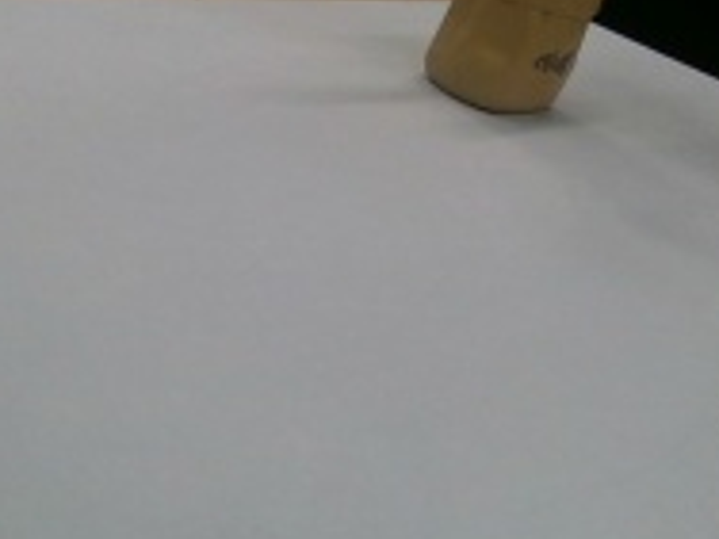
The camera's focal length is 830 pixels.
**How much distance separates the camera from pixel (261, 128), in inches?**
Pixel (261, 128) sits about 14.4 inches away.

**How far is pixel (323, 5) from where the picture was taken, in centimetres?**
The camera is 56.6 centimetres from pixel (323, 5).

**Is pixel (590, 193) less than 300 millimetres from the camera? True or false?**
False

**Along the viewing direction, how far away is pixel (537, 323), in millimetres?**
About 297 millimetres.

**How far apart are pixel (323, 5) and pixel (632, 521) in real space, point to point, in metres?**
Estimated: 0.430 metres.

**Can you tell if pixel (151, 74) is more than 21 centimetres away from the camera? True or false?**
True

